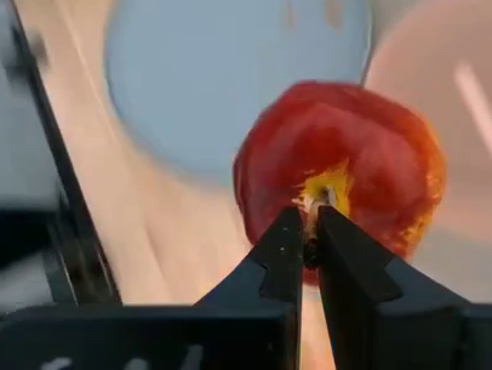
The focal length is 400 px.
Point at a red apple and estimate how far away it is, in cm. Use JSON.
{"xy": [338, 149], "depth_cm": 12.7}
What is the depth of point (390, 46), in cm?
27.8
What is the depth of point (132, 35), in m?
0.400
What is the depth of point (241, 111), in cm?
36.8
